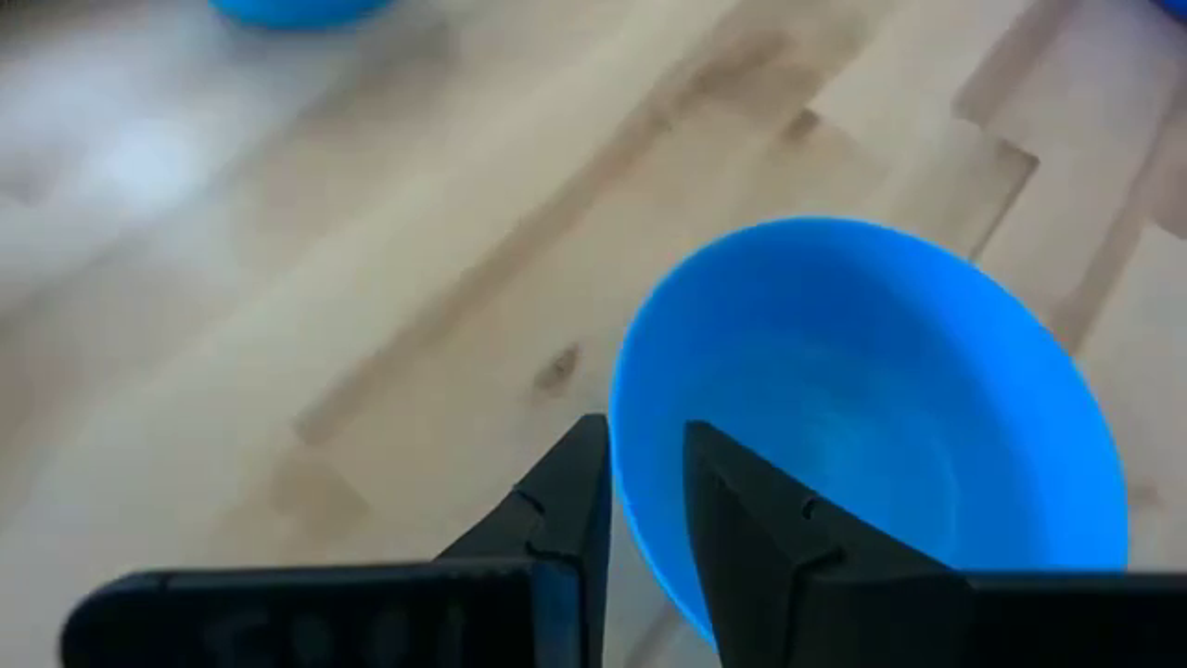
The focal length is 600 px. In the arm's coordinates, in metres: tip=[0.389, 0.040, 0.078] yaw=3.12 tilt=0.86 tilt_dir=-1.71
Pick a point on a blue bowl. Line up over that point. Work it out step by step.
Blue bowl: at (826, 336)
Going straight down, the gripper lands at: (629, 483)
Error right in the picture ~ 0.064 m
Error up in the picture ~ 0.050 m
Picture right, in the arm's axes = (cos(yaw), sin(yaw)) = (cos(3.12), sin(3.12)) = (-1.000, 0.022)
Picture up, in the arm's axes = (-sin(yaw), cos(yaw)) = (-0.022, -1.000)
Move = error right * picture right + error up * picture up = 0.064 * (-1.000, 0.022) + 0.050 * (-0.022, -1.000) = (-0.065, -0.049) m
New position = tip + move = (0.389, 0.040) + (-0.065, -0.049) = (0.324, -0.009) m
Length of the move = sqrt((-0.065)**2 + (-0.049)**2) = 0.081 m
Lined up to begin with (within 0.02 m)? 0.081 >= 0.02, so no
